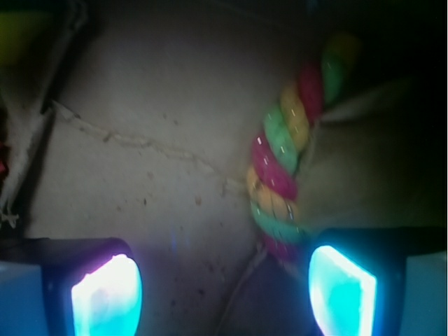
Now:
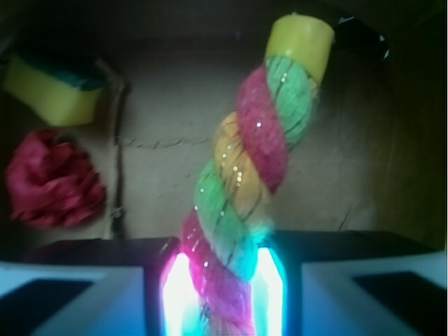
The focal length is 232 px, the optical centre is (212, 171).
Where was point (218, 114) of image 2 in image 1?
[225, 122]
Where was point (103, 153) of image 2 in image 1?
[22, 121]
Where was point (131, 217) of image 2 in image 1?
[37, 232]
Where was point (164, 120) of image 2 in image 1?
[135, 100]
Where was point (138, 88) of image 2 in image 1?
[113, 35]
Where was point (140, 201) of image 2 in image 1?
[57, 213]
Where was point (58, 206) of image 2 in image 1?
out of view
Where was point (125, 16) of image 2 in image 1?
out of view
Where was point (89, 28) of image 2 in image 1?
out of view
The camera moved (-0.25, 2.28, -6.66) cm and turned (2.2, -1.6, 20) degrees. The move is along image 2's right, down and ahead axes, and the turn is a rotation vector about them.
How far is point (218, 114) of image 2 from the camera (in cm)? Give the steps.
In image 1: (225, 122)
Lens distortion: small
Corrected for the turn = (225, 122) rotated by (-2.2, 1.6, -20) degrees = (215, 128)
Shift in y = 128 - 114 = 14 px
Pixels from centre = 128 - 171 = -43 px
Depth = (focal length * move down - pixels from centre * move ahead) / shift = (232 * 2.28 - (-43) * (-6.66)) / 14 = (528.96 - 286.38) / 14 = 242.58 / 14 = 17.3 cm
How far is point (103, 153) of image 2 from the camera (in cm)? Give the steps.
In image 1: (22, 121)
Lens distortion: too large to triangulate
Estimated depth: about 16.2 cm
